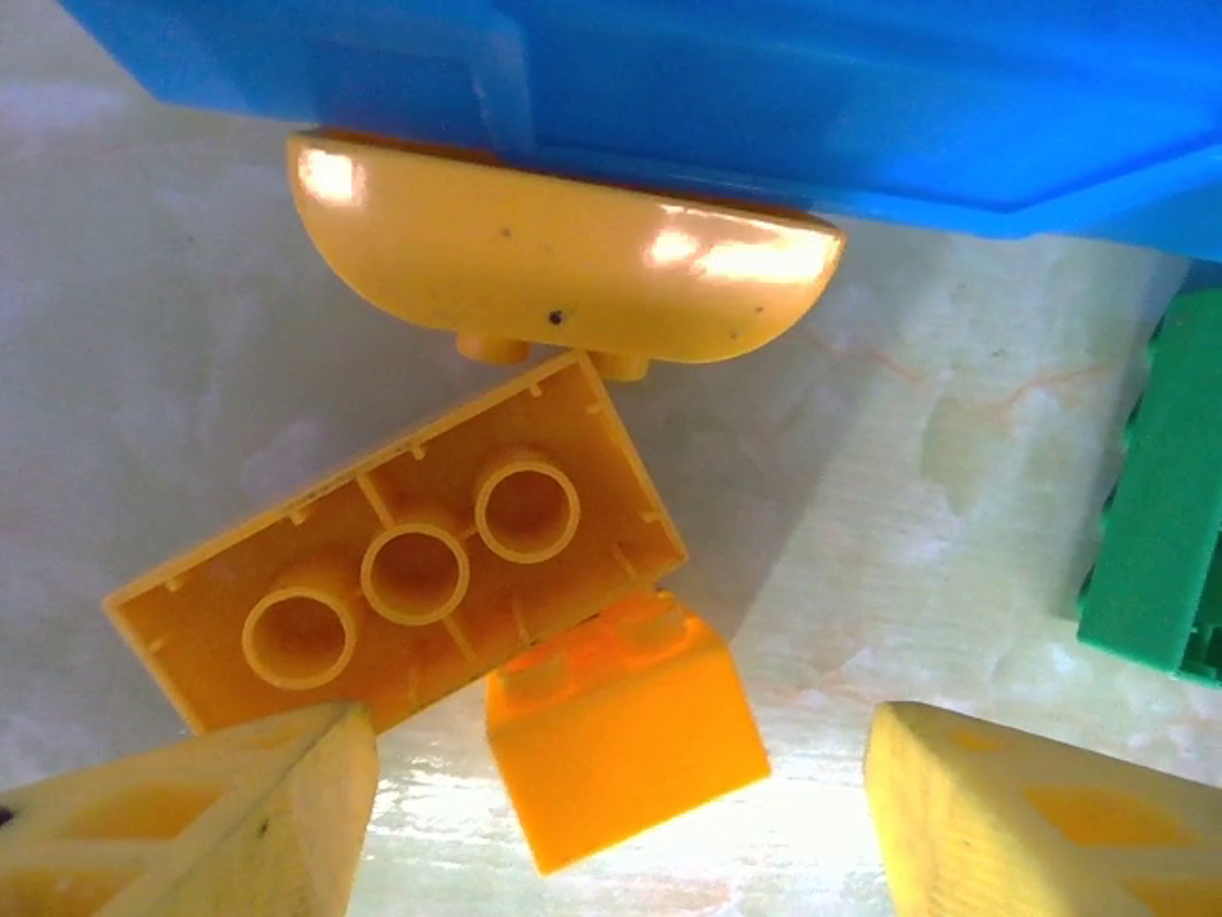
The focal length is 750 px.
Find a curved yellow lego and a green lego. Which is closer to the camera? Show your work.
Curved yellow lego: at (485, 253), depth ~ 8.5 cm
Green lego: at (1152, 591), depth ~ 11.8 cm
Depths: 8.5 < 11.8
Answer: curved yellow lego
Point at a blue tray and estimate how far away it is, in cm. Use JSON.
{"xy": [974, 115], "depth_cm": 7.9}
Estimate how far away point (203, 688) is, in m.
0.09
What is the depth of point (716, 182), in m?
0.09
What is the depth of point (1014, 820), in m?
0.06
